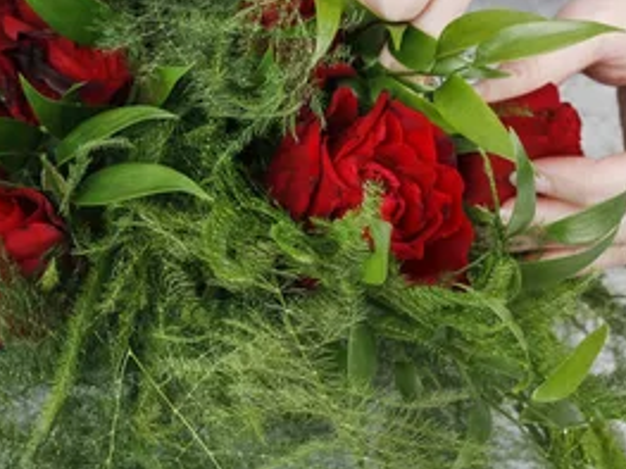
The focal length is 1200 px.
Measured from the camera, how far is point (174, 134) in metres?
0.39

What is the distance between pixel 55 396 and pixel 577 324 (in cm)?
21

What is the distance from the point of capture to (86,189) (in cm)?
37

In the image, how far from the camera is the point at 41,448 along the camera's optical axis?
404 mm

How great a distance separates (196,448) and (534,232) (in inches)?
5.3

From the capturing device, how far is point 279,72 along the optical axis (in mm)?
372

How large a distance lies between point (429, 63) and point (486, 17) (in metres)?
0.02

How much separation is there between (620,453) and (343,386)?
0.44 feet

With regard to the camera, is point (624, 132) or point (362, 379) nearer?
point (362, 379)

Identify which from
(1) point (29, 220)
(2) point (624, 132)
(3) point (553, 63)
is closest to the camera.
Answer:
(1) point (29, 220)

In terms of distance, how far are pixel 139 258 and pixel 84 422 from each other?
68 mm

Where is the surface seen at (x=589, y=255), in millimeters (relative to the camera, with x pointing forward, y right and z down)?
(386, 88, 7)

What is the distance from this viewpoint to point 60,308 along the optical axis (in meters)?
0.40

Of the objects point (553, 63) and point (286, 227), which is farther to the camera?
point (553, 63)

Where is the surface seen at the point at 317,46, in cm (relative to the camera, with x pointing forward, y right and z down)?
(37, 0, -6)

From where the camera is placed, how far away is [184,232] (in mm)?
376

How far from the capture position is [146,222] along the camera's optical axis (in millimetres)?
374

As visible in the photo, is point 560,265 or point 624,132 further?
point 624,132

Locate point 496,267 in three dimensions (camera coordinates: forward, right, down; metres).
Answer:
(0.39, 0.06, 0.01)

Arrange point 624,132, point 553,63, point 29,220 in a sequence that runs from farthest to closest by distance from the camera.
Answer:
point 624,132, point 553,63, point 29,220

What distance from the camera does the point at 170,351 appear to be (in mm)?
380

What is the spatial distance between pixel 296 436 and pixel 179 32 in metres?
0.15

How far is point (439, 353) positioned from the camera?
0.42 meters
